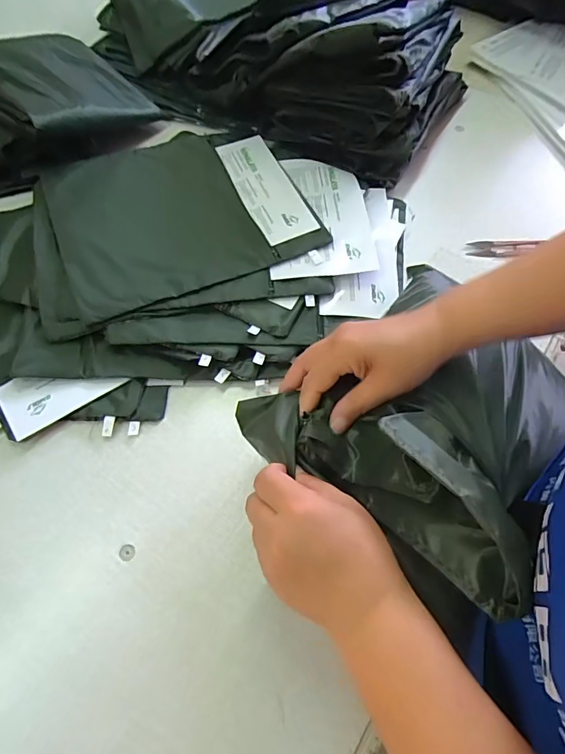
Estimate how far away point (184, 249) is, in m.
0.516
